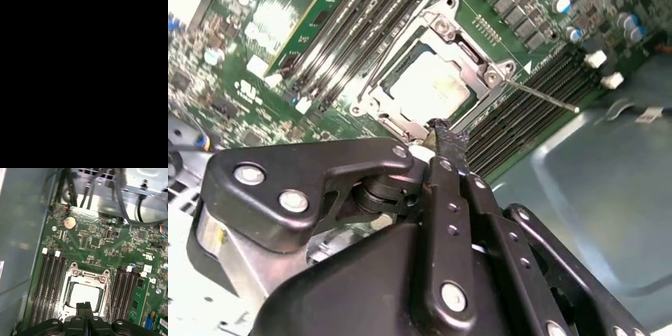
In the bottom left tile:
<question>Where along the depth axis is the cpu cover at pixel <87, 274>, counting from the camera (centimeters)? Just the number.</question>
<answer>22.6</answer>
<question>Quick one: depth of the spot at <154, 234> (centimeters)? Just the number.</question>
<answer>24.1</answer>
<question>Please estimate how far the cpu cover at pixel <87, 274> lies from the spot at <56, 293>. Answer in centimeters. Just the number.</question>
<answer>6.0</answer>
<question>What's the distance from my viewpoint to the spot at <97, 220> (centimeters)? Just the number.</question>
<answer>23.6</answer>
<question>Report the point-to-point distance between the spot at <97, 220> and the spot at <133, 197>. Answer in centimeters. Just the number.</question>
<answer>8.3</answer>
